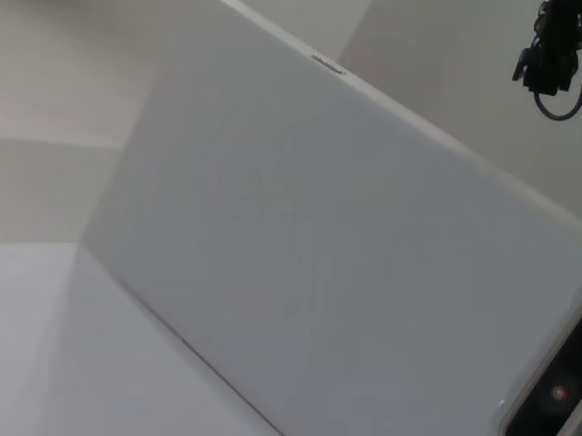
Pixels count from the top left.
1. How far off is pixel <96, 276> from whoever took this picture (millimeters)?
1035 mm
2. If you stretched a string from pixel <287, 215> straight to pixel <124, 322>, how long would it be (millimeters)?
238 mm
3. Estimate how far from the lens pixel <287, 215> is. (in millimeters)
912 mm
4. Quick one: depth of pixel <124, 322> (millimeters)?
975 mm
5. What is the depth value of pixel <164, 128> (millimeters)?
998 mm
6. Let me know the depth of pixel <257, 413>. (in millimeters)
934 mm
